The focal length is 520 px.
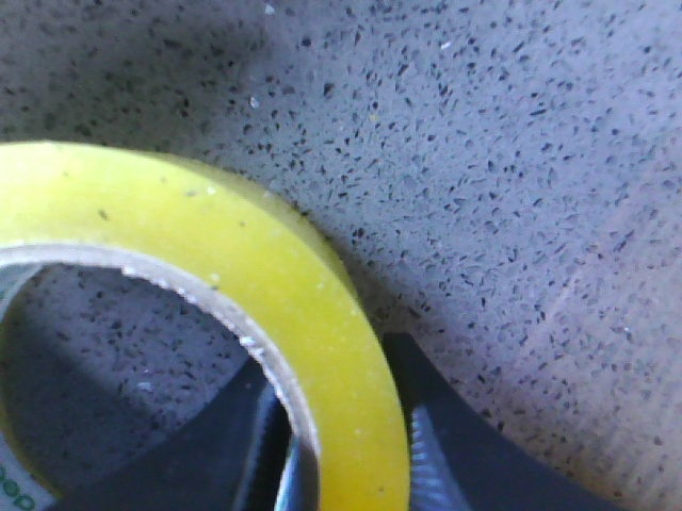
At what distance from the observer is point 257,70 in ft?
0.343

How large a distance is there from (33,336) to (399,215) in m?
0.078

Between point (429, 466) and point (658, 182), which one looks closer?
point (429, 466)

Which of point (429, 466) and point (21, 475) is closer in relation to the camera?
point (429, 466)

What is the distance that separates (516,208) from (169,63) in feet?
0.251

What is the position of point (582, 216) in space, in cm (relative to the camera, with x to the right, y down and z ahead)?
(5.3, -0.6, 11.3)

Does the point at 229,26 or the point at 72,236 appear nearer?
the point at 72,236

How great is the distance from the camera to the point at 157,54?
10.3 cm

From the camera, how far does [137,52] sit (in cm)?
10.3

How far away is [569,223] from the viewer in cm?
11.3

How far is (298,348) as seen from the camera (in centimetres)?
7.4

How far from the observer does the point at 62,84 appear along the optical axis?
102 millimetres

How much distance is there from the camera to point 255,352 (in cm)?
7.3

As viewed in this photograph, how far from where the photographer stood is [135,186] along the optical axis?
2.66 inches

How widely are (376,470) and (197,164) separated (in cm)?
5.2

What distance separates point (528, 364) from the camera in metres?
0.117

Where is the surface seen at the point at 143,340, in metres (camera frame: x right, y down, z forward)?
(-0.039, 0.020, 0.107)

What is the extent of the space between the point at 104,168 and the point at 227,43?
0.048 m

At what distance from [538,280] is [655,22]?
0.058m

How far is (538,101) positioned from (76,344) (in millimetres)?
107

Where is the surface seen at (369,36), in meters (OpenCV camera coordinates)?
(0.006, -0.041, 0.106)
